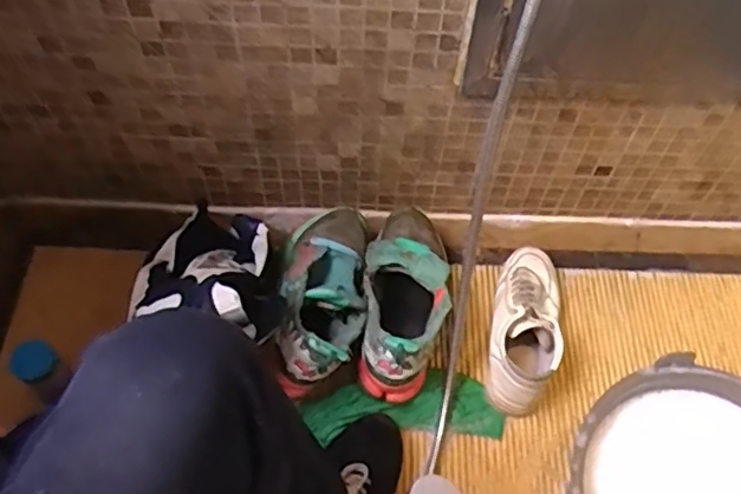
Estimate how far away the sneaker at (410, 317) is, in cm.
87.2
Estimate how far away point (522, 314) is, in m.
0.846
